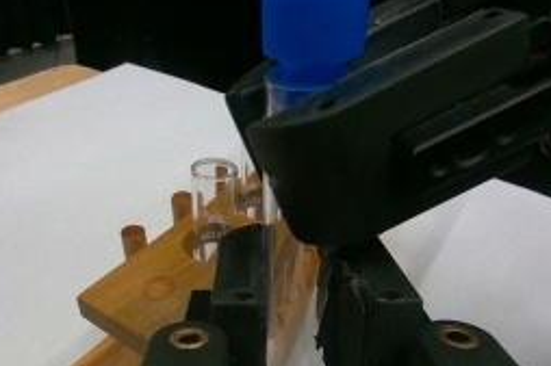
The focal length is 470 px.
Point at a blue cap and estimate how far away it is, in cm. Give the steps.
Position in the image: (317, 18)
Opposite edges: (263, 37), (365, 37)
Size in the image = 365 - 263 = 102 px
True size ≈ 1.4 cm
Depth = focal length · true size / size in the image = 470 · 1.4 / 102 = 6.5 cm
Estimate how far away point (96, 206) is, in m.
0.318
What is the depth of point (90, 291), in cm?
14.3
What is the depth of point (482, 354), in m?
0.067
